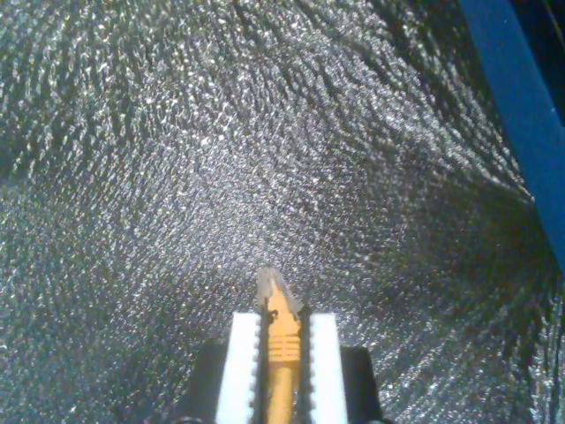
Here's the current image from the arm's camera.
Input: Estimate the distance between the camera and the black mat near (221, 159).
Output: 425 mm
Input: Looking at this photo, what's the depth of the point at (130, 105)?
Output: 427 mm
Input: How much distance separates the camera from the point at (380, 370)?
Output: 392 mm
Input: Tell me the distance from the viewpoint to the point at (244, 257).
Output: 407 mm
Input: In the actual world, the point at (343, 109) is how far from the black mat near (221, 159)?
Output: 109 mm
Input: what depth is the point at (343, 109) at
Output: 443 mm
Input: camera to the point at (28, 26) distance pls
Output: 435 mm
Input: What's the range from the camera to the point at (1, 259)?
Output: 394 mm
